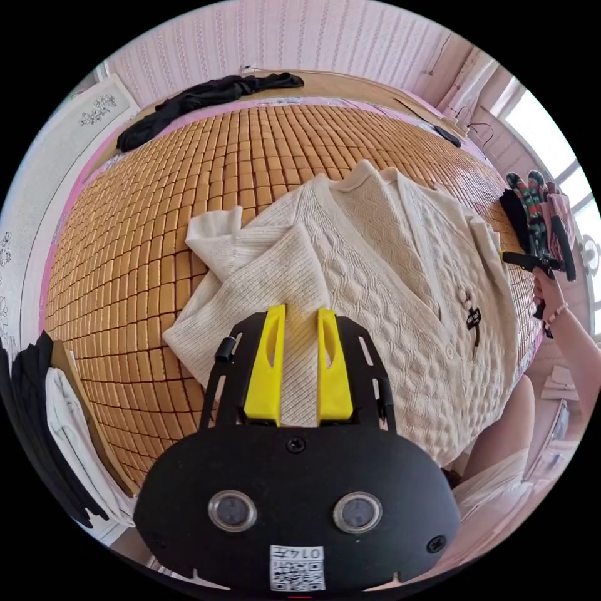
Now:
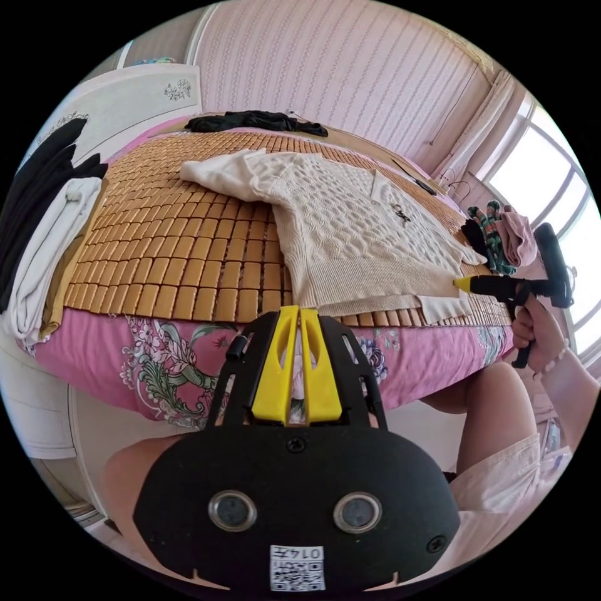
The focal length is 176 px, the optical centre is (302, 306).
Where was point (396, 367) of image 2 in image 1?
hidden
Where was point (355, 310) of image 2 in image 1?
hidden
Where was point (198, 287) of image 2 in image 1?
hidden
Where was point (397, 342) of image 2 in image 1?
hidden
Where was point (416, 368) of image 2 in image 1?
hidden
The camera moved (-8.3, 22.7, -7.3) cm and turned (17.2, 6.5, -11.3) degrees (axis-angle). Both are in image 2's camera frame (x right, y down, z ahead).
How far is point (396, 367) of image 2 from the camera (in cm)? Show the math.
Same point in image 1: hidden, so can't triangulate
Depth: about 21.2 cm
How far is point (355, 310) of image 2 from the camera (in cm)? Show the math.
Same point in image 1: hidden, so can't triangulate
Depth: about 21.9 cm
